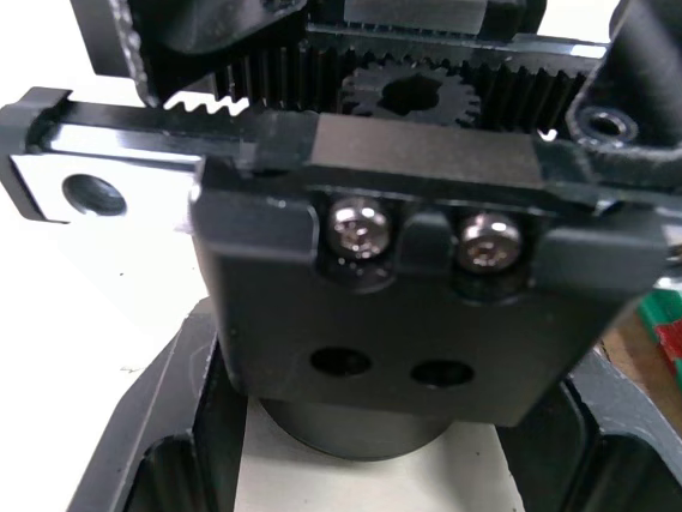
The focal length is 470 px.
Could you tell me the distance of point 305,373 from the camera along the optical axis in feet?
0.181

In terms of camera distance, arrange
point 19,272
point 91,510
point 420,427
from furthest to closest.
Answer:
point 19,272
point 420,427
point 91,510

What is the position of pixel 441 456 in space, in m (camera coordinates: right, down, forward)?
(0.019, 0.037, 0.088)

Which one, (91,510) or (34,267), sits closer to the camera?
(91,510)

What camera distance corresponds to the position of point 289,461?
0.084 m

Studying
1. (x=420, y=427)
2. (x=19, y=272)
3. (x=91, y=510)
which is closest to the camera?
(x=91, y=510)

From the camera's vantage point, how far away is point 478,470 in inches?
3.40

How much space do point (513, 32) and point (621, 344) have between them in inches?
2.97

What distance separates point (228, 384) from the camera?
0.229 ft

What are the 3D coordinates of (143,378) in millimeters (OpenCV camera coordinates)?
(-28, 17, 64)

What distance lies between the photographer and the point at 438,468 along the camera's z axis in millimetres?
86

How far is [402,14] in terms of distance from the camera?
0.061 metres

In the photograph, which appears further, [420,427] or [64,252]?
[64,252]

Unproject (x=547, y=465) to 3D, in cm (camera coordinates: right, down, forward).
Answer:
(3.0, 3.0, 6.8)

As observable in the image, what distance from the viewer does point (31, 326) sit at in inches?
3.78

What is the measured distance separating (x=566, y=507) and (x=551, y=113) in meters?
0.054

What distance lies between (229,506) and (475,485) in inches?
1.73

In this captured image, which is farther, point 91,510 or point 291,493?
point 291,493

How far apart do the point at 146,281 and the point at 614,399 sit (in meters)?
0.093

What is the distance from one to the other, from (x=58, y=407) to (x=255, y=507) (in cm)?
4.2

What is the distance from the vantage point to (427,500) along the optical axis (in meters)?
0.081

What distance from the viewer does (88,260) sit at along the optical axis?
0.109 meters

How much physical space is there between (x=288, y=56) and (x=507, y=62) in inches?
1.14
